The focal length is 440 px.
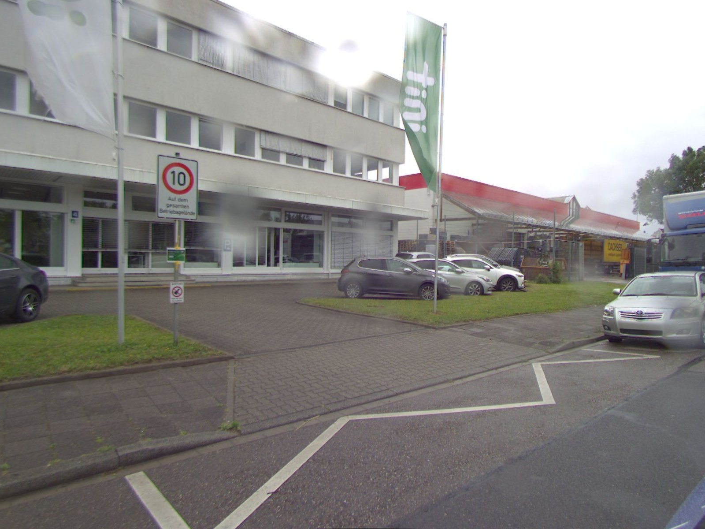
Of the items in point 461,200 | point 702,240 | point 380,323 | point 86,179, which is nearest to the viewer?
point 380,323

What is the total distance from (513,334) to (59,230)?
16.5 meters

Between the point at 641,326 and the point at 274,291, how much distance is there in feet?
39.3

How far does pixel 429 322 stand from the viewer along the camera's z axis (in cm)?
968

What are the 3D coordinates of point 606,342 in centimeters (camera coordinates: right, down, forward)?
(524, 155, 885)

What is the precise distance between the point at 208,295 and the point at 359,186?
13497 millimetres

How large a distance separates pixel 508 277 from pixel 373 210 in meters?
8.37

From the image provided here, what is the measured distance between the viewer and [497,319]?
10.6 meters

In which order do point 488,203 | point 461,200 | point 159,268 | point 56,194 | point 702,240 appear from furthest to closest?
point 488,203
point 461,200
point 159,268
point 56,194
point 702,240

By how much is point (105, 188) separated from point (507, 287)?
17083mm

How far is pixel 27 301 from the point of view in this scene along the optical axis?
9.14 m

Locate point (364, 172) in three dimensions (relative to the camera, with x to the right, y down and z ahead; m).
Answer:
(0.76, -5.36, 26.43)

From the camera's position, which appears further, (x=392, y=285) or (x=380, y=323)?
(x=392, y=285)

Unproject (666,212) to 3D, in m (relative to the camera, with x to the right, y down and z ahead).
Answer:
(9.88, -1.57, 13.38)

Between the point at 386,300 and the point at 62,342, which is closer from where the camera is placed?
the point at 62,342

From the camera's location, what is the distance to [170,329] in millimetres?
8346

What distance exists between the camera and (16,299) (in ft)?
29.0

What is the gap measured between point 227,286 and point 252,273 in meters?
3.37

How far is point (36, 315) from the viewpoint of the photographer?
999 cm

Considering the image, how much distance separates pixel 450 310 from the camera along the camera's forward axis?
11.3 metres

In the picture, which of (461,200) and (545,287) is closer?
(545,287)

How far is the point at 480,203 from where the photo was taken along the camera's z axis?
45.4 metres

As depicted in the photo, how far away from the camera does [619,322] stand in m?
8.55
